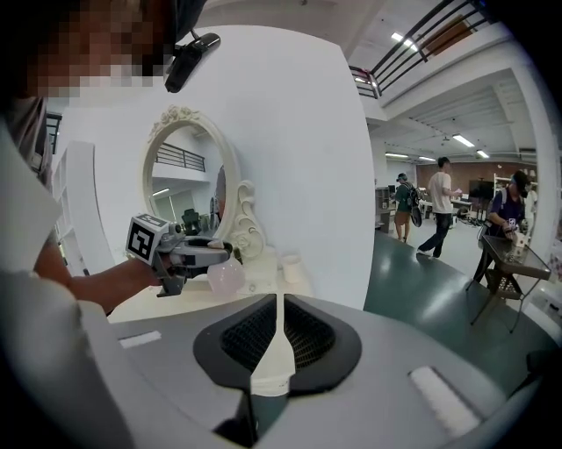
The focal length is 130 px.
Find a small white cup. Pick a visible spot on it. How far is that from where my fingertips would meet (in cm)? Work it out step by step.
Where the fingertips would meet: at (272, 288), depth: about 10.7 cm
Small white cup: at (293, 268), depth: about 54.7 cm
Ahead = object depth - fingertip depth = 54.7 - 10.7 = 44.0 cm
Right of the fingertips: about 6.3 cm
Down from the fingertips: about 12.7 cm
Straight-line distance = sqrt(ahead^2 + right^2 + down^2) = sqrt(44.0^2 + 6.3^2 + 12.7^2) = 46.2 cm
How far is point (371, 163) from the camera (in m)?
0.523
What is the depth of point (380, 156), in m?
2.985
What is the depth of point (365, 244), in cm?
62.9
